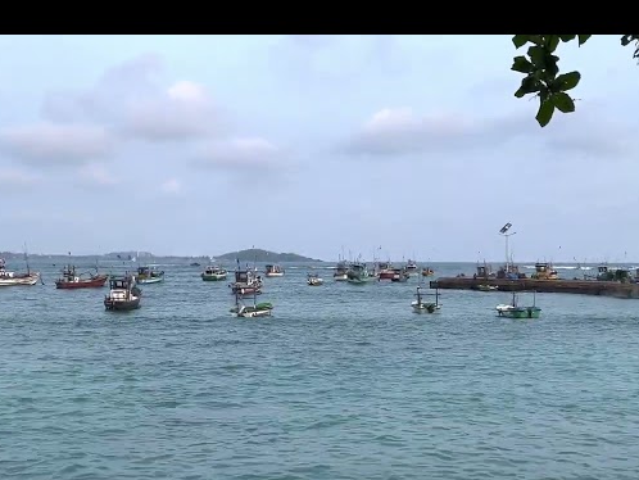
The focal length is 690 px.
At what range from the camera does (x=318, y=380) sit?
1160 inches

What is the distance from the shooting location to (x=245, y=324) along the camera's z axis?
53.3m

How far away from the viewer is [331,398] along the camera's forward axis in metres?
25.3

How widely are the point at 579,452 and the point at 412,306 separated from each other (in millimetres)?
49263

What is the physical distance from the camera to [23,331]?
157ft

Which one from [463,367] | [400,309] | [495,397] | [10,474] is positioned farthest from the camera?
[400,309]

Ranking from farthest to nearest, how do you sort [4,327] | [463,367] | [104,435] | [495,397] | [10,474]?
[4,327], [463,367], [495,397], [104,435], [10,474]

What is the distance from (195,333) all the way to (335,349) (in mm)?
13248

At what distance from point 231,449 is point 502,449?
7.19 m

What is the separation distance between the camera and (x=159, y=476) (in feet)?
52.3

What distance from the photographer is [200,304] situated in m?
73.7

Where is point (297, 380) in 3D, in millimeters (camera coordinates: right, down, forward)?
(-963, 6035, 29546)

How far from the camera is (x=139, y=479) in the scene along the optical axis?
1571cm

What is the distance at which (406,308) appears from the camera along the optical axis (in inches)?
2706

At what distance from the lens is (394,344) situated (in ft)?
137

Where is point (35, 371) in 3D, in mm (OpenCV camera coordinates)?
(-13456, 6232, 32603)

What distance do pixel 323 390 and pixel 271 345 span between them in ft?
46.9

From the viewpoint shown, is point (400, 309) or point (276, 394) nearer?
point (276, 394)

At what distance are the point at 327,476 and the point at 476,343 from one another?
28047mm

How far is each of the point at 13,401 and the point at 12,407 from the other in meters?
1.31

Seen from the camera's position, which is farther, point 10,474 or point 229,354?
point 229,354

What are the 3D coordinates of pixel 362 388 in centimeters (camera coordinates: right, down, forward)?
(172, 593, 2750)

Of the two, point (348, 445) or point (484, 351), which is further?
point (484, 351)
